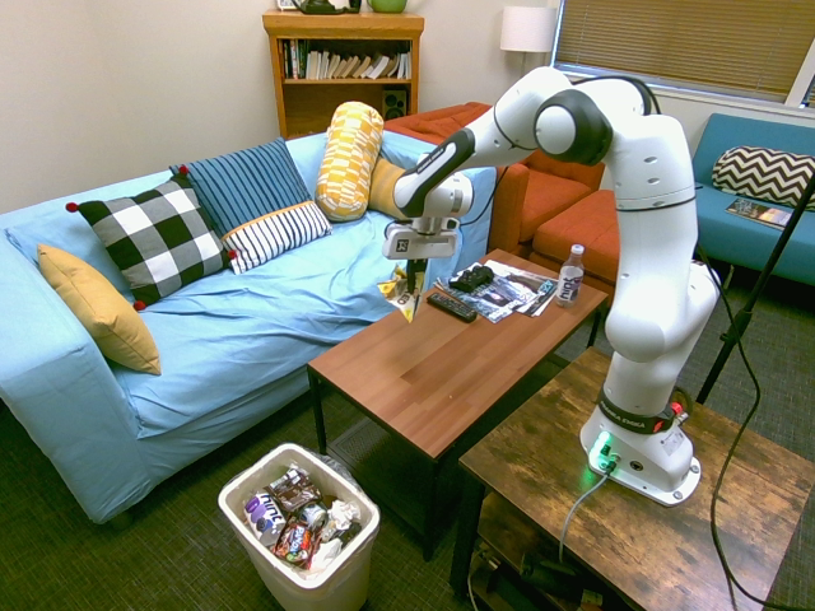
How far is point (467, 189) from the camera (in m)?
1.086
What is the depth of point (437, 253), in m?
1.261
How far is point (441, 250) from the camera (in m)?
1.262
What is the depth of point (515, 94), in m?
0.832
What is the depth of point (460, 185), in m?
1.078
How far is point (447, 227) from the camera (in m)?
1.222
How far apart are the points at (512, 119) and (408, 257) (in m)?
0.458
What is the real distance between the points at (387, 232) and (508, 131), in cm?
40.3
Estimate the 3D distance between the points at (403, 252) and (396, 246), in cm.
2.6
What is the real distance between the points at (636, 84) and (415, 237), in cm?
57.4
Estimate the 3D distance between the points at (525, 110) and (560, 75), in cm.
7.3
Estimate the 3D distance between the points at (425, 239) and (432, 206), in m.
0.182
